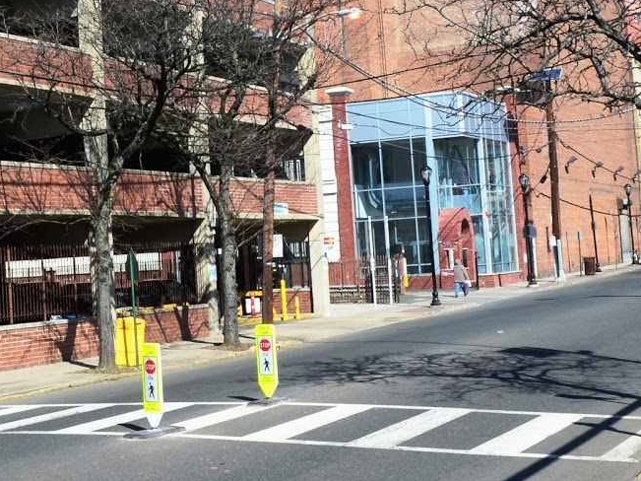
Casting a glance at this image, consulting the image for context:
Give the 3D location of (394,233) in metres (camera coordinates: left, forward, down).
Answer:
(-3.06, 51.62, -0.35)

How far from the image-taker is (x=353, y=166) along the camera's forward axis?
52016 millimetres

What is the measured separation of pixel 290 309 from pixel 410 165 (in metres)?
15.3

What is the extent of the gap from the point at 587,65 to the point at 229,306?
1145 centimetres

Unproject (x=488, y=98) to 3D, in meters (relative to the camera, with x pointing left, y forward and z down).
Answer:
(-2.15, 15.74, -1.84)

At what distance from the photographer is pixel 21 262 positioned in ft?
82.3

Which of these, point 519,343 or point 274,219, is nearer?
point 519,343

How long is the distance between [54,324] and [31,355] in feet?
3.37

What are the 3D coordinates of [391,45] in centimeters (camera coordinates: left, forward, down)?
(-365, 6256, -1008)

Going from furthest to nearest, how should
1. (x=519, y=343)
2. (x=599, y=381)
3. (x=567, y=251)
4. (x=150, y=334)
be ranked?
(x=567, y=251)
(x=150, y=334)
(x=519, y=343)
(x=599, y=381)

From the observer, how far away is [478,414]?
15.0m

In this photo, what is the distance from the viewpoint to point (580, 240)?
67372 mm

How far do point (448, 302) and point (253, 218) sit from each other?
1281 centimetres

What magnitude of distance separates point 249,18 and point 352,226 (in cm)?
2601

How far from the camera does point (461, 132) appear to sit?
5019cm

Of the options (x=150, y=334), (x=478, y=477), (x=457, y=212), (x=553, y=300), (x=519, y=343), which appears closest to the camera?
(x=478, y=477)

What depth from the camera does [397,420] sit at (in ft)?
47.8

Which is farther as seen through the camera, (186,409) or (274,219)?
(274,219)

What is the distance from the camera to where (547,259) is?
62.3 m

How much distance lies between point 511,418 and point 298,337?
48.9ft

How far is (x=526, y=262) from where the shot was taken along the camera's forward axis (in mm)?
56680

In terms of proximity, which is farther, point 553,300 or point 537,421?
point 553,300

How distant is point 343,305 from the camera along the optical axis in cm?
4365
